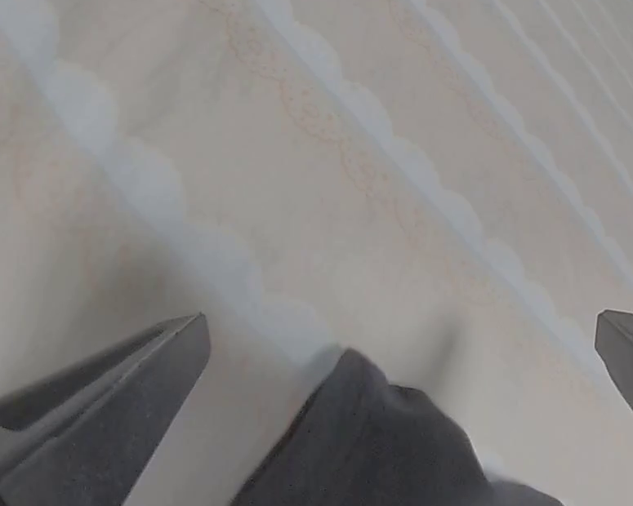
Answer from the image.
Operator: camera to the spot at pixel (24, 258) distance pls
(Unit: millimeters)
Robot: 95 mm
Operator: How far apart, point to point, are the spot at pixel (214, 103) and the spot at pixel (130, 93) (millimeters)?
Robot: 25 mm
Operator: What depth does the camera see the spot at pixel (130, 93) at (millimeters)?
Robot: 111 mm
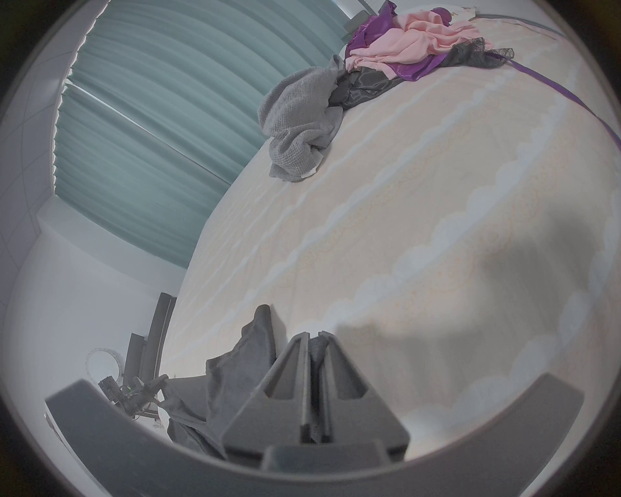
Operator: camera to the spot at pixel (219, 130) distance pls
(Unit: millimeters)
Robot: 1094 mm
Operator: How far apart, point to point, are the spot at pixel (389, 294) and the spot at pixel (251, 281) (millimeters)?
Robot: 174 mm
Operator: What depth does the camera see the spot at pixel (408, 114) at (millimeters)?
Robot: 140 mm
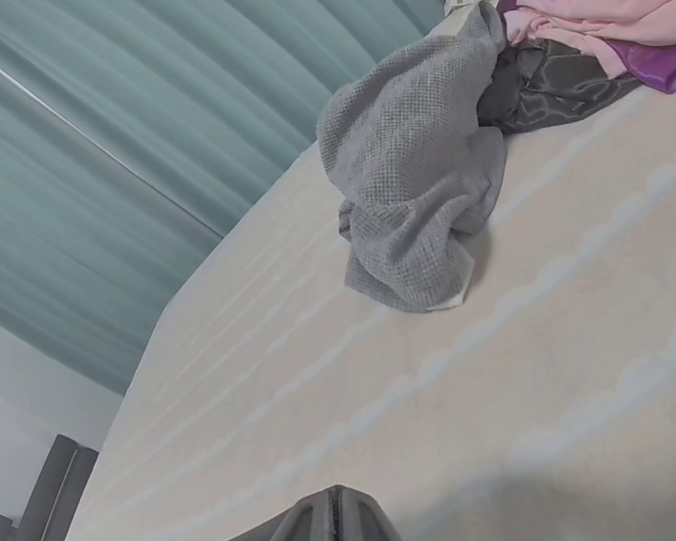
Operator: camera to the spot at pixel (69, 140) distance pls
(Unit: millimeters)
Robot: 1286 mm
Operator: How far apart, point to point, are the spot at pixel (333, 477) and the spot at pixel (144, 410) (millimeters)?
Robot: 641 mm
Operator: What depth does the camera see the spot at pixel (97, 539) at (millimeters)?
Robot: 425 mm
